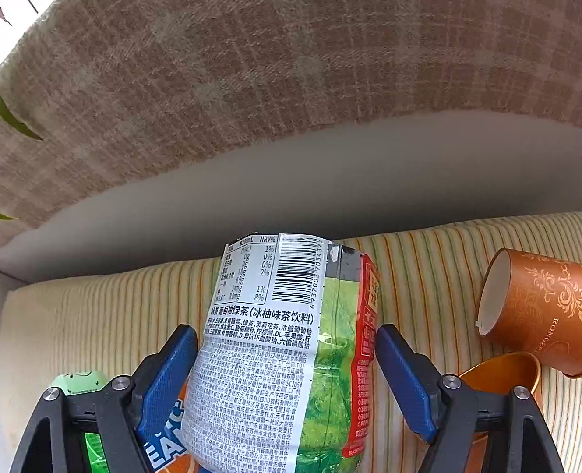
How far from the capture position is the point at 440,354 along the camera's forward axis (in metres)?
0.128

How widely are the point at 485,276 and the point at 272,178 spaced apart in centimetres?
15.8

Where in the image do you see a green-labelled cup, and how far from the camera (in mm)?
[287, 372], 74 mm

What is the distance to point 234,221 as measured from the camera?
227 millimetres

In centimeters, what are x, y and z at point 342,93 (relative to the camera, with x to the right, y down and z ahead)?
(2.7, -7.5, 12.6)

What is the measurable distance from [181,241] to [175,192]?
0.227ft

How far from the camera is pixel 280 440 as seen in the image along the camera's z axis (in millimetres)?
63

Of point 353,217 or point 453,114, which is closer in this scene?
point 453,114

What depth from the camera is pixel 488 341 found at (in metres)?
0.123

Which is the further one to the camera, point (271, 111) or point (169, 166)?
point (169, 166)

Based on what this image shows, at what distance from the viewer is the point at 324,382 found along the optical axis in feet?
0.242

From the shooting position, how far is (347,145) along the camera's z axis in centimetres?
16.2

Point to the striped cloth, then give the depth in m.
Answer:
(423,271), 0.152 m

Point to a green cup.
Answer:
[84,382]

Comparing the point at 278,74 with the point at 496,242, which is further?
the point at 496,242

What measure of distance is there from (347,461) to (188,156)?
0.582ft

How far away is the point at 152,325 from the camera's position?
0.554ft

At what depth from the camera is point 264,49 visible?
0.330ft

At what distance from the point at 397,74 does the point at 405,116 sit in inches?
1.26

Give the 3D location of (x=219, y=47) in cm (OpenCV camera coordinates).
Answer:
(-3.1, -8.5, 9.6)
